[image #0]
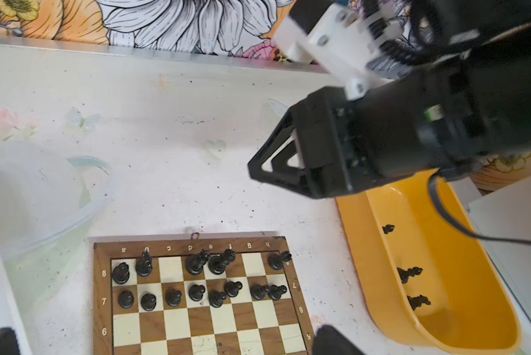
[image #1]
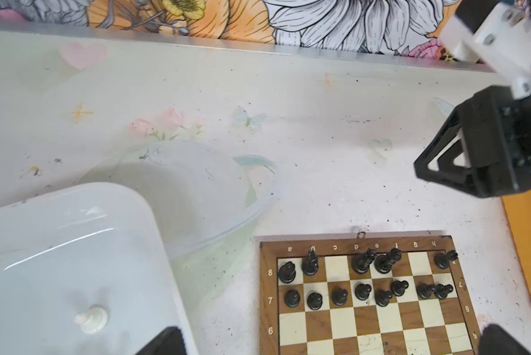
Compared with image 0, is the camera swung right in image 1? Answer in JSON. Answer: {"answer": "no"}
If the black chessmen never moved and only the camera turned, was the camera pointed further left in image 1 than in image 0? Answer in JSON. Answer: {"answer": "yes"}
